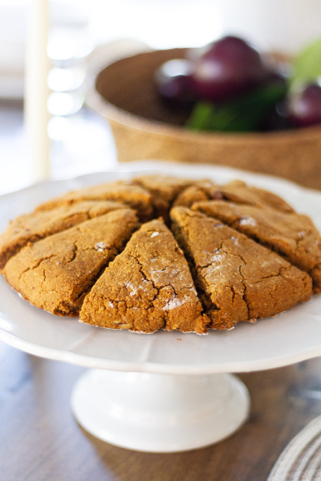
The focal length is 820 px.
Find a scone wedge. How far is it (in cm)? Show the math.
Pixel: (236, 271)
Endpoints: (170, 215), (287, 308)
Span in pixels = sqrt((287 - 170)^2 + (308 - 215)^2) = 149 px
Real span ≈ 9.6 cm
Distance = focal length * real span / span in pixels = 820 * 9.6 / 149 = 52.8 cm
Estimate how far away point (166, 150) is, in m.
0.742
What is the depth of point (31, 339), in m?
0.490
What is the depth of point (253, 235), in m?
0.562
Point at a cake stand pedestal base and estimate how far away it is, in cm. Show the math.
Pixel: (159, 409)
Endpoints: (71, 406), (247, 411)
Span in pixels = sqrt((247 - 71)^2 + (411 - 406)^2) = 176 px
Real span ≈ 12.4 cm
Distance = focal length * real span / span in pixels = 820 * 12.4 / 176 = 57.8 cm
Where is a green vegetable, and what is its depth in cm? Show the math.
Pixel: (238, 111)
Endpoints: (187, 126), (284, 95)
Span in pixels = sqrt((284 - 187)^2 + (126 - 95)^2) = 102 px
Real span ≈ 9.6 cm
Distance = focal length * real span / span in pixels = 820 * 9.6 / 102 = 77.2 cm
